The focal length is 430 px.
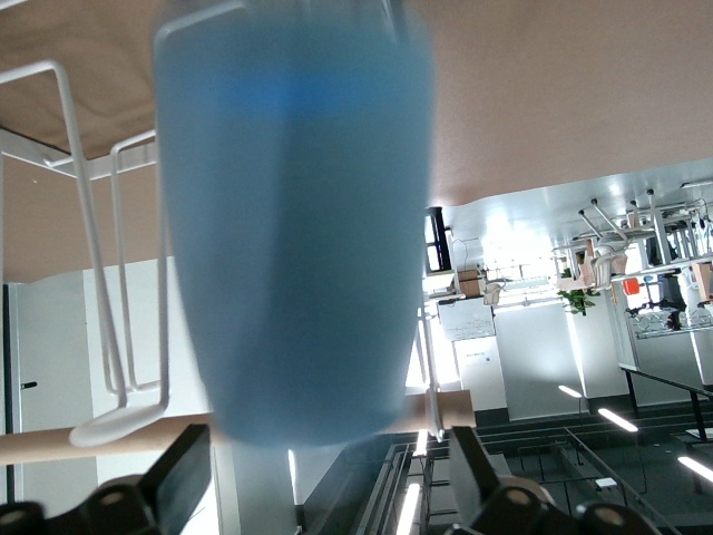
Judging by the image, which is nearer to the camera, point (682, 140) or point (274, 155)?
point (274, 155)

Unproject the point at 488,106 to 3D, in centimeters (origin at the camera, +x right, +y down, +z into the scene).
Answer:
(8.8, -11.3, 29.3)

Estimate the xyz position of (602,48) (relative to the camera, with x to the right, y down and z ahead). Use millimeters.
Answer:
(138, -127, 243)

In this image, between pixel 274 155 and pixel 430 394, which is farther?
pixel 430 394

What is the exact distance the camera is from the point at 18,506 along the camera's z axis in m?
0.10

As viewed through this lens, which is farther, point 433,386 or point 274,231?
point 433,386

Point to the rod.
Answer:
[66,446]

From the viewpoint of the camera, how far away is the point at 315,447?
131mm

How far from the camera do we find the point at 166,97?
14.2 cm

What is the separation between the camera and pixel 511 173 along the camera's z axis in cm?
45.3

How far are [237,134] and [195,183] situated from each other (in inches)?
0.82

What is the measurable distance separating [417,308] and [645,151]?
42.4 centimetres

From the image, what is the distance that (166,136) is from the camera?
142 mm

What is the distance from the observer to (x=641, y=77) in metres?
0.28

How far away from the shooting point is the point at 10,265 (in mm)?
528

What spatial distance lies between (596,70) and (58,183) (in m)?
0.38

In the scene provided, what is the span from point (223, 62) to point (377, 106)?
0.05 m

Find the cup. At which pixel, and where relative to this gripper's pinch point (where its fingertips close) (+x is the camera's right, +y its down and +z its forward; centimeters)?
(293, 224), offset (-1.0, -7.7, -3.5)

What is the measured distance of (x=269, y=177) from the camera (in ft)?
0.42
